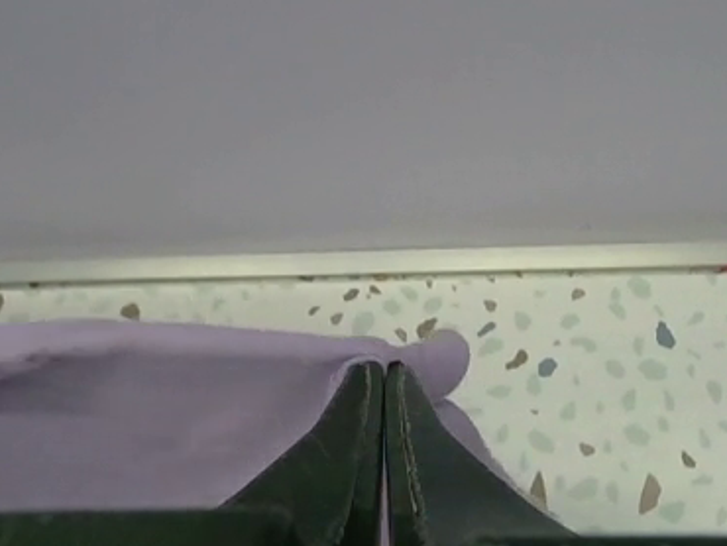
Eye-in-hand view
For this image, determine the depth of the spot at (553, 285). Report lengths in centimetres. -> ~59 centimetres
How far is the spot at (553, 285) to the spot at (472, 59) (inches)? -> ~9 inches
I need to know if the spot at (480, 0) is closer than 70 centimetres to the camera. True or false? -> True
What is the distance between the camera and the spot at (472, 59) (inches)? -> ~17 inches
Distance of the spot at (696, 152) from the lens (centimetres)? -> ~50 centimetres
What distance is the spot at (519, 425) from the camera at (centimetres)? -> ~55 centimetres
